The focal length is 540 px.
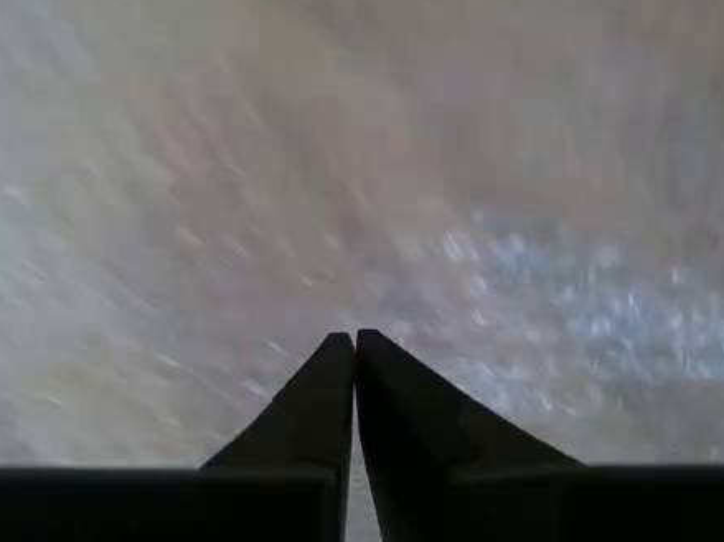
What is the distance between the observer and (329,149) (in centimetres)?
13.5

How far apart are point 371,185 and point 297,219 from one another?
0.067 feet

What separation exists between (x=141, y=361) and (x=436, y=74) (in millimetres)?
103

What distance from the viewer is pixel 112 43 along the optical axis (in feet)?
0.46

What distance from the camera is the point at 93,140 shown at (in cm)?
13.6

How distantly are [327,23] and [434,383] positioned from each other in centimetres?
10.3

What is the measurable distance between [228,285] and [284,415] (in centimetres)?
6.8

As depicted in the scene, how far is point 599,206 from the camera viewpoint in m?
0.13

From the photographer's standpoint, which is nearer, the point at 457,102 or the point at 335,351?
the point at 335,351

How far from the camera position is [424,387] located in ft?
0.26

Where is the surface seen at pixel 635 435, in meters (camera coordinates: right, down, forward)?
(0.060, 0.036, 0.124)

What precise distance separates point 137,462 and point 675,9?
17.3cm

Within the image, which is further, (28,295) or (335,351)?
(28,295)

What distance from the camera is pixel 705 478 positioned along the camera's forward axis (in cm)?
3.7

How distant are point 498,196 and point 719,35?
0.07 m

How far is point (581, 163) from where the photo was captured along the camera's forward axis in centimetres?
13.3

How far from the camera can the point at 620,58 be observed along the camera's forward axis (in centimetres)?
13.7

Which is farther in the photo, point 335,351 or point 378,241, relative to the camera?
point 378,241

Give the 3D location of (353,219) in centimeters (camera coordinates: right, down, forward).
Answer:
(-0.2, -1.3, 13.2)

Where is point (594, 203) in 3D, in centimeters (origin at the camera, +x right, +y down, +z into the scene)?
(5.5, -1.6, 13.2)

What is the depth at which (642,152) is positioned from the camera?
134 millimetres
